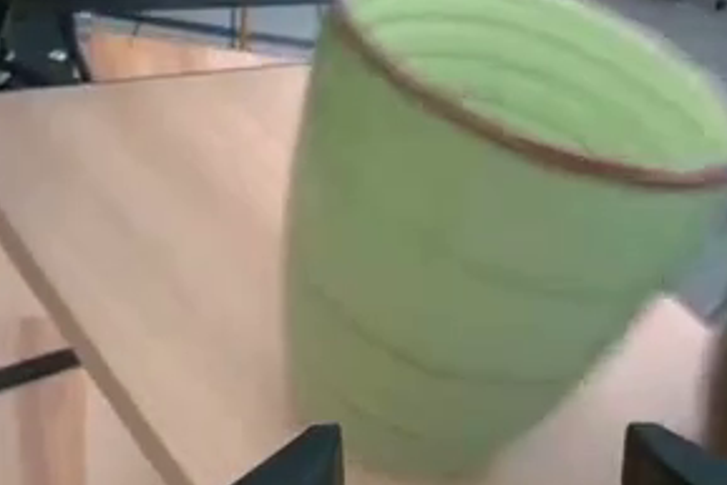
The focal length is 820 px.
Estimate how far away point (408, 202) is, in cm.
14.7
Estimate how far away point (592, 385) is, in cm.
25.6
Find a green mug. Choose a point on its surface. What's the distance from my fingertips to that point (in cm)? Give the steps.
Where the fingertips would meet: pixel (494, 453), depth: about 10.9 cm
Green mug: pixel (519, 172), depth: about 13.5 cm
Ahead = object depth - fingertip depth = 13.5 - 10.9 = 2.6 cm
Right of the fingertips: about 0.7 cm
Down from the fingertips: about -4.2 cm
Straight-line distance = sqrt(ahead^2 + right^2 + down^2) = sqrt(2.6^2 + 0.7^2 + (-4.2)^2) = 5.0 cm
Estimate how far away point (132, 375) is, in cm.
20.5
